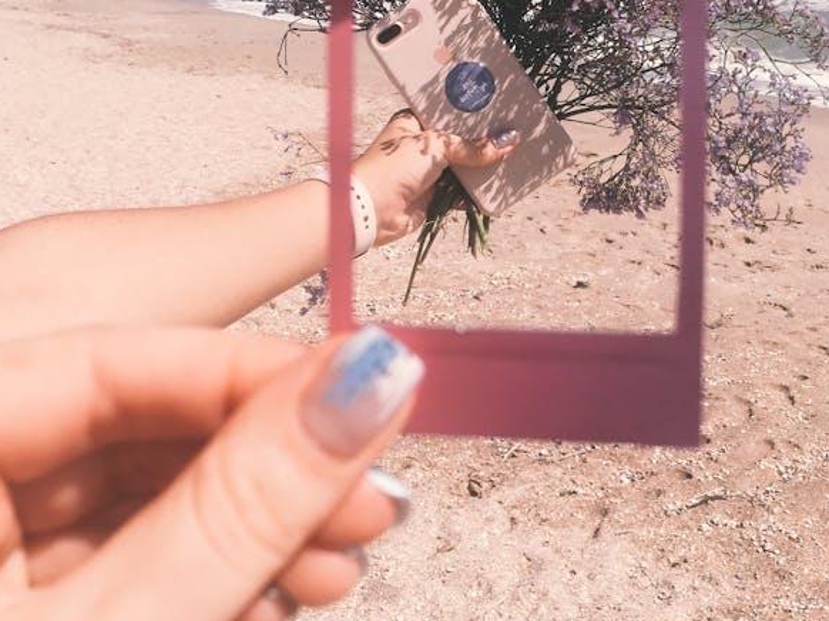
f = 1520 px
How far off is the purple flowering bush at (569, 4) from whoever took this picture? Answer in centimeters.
107.5 cm.
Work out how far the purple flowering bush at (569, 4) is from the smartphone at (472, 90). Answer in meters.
0.136 m.
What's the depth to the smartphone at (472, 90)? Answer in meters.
0.974 m.
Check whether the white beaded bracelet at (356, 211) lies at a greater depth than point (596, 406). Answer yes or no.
Yes.
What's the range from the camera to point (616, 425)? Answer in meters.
0.741 m.
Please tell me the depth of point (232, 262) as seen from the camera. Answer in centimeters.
104.5 cm.
